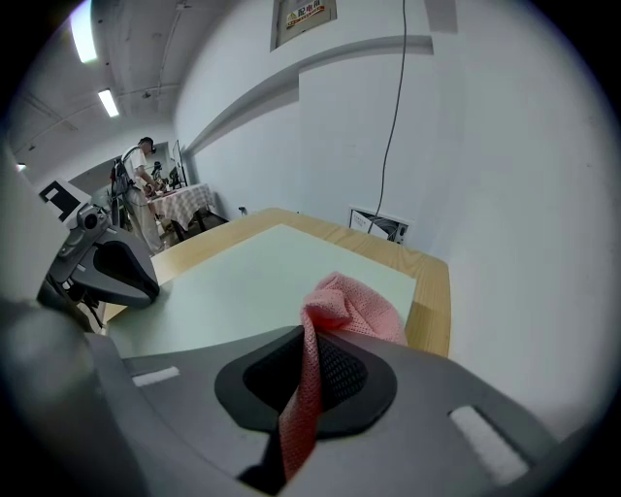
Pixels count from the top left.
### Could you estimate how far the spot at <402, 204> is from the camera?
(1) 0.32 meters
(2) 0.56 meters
(2) 0.56 meters

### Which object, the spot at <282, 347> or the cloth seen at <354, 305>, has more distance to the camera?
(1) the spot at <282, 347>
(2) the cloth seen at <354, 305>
(2) the cloth seen at <354, 305>

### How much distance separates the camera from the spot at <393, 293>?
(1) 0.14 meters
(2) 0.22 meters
(1) 0.14 meters

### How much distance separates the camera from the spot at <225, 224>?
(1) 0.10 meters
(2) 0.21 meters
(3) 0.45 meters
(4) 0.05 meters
(3) 0.45 meters

